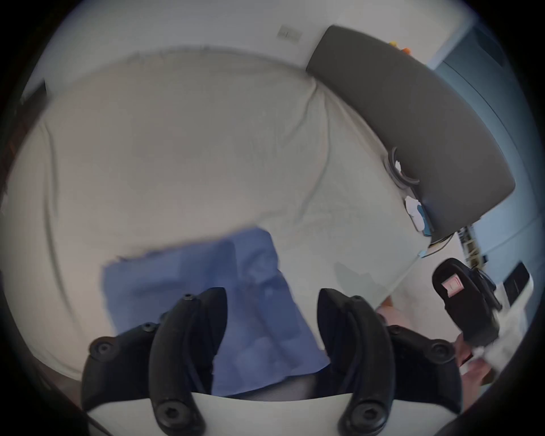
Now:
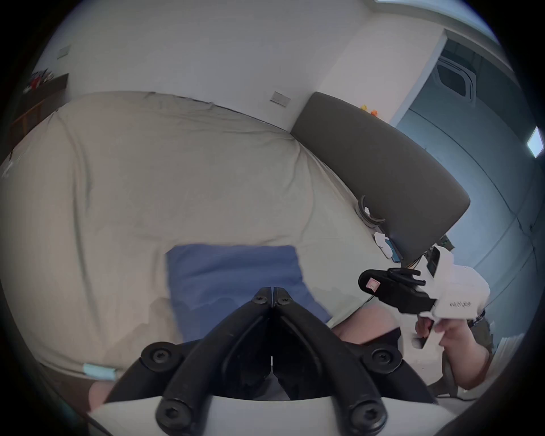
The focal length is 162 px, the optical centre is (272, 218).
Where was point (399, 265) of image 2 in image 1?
[430, 239]
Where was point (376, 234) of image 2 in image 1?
[408, 199]
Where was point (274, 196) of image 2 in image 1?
[268, 149]
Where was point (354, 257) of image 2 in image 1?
[377, 234]
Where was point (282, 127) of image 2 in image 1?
[295, 63]
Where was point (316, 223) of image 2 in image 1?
[329, 185]
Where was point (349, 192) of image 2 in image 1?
[377, 140]
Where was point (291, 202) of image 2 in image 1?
[294, 155]
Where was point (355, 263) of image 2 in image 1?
[377, 244]
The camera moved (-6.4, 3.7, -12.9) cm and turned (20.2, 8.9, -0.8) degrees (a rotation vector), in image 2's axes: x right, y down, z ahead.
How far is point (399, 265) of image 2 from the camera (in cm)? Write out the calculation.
Same point in image 1: (430, 239)
Lens distortion: too large to triangulate
Estimated depth ≈ 61.8 cm
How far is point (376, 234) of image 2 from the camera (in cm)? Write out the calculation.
Same point in image 1: (408, 199)
Lens distortion: too large to triangulate
Estimated depth ≈ 63.4 cm
